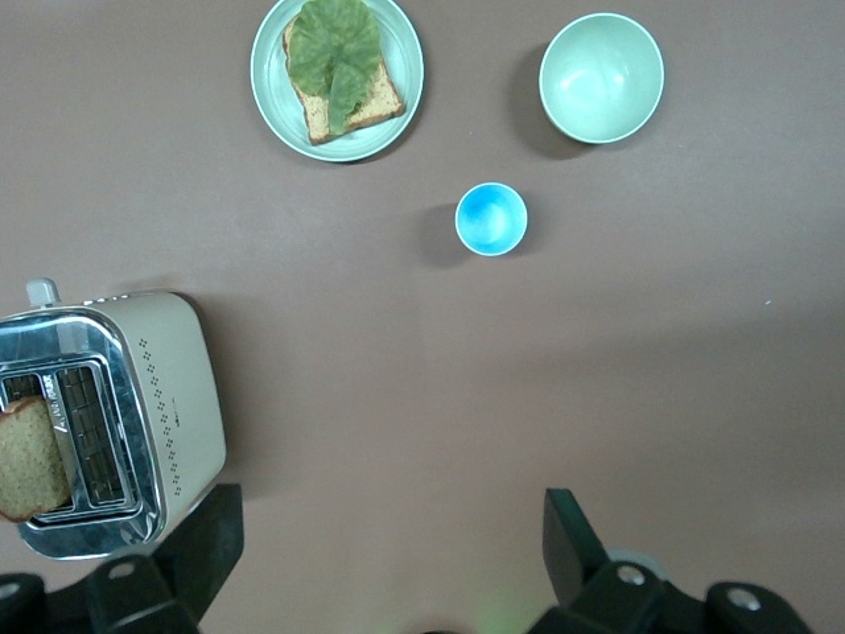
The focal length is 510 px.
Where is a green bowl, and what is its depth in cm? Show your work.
Pixel: (602, 62)
Opposite edges: (539, 78), (663, 78)
Apparent size = 663 − 539 = 124 px
Actual size ≈ 13.4 cm
Distance = focal length × actual size ÷ apparent size = 510 × 13.4 ÷ 124 = 55.1 cm
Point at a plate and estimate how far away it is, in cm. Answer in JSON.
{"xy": [280, 106], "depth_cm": 59.7}
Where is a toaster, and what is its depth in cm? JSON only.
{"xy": [119, 366], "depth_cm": 47.7}
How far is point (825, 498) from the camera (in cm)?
67.6
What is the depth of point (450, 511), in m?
0.684
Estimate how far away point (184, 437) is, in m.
0.553
